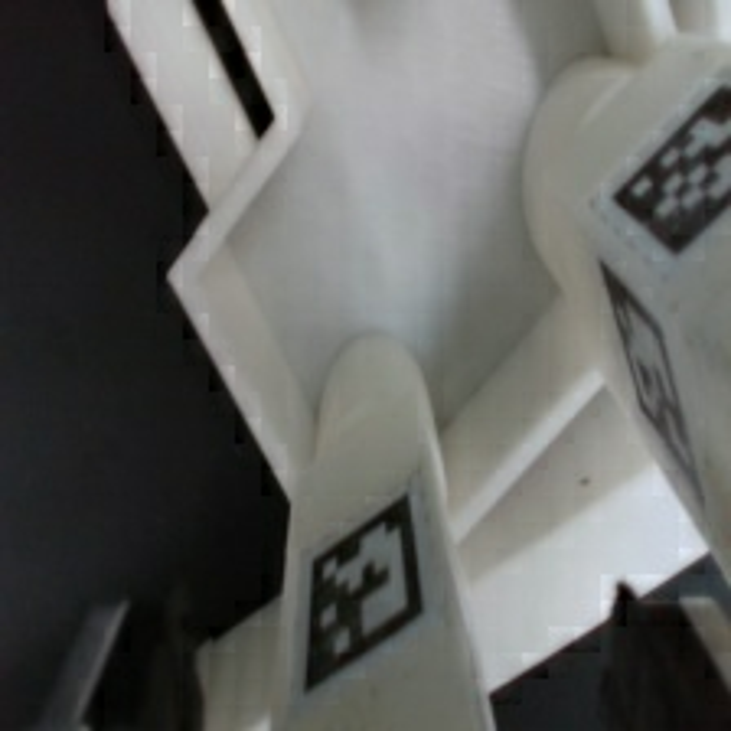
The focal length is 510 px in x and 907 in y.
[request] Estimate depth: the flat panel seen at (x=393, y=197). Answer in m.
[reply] Around 0.135 metres.
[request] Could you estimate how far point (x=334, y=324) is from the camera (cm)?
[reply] Around 14.1 centimetres.
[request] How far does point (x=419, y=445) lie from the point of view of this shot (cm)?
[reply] Around 10.5 centimetres.
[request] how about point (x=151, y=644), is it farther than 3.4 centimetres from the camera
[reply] Yes.
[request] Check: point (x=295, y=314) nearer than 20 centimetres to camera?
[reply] Yes.
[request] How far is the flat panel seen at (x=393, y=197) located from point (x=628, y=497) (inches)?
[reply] Around 2.8 inches.
